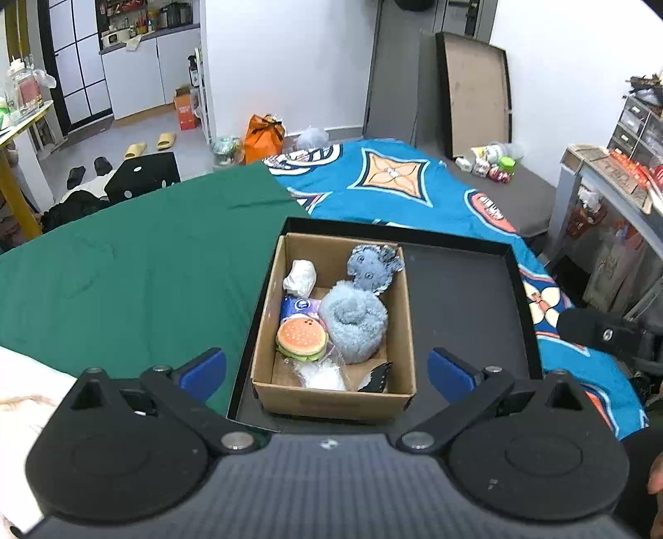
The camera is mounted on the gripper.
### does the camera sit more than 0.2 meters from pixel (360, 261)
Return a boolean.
True

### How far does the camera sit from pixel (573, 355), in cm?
38.6 centimeters or so.

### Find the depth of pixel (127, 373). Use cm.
35.5 centimeters or so.

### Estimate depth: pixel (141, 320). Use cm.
Depth: 41.5 centimeters.

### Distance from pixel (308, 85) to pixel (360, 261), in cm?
Somewhere around 148.6 centimeters.

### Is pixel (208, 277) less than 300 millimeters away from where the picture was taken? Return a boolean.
False

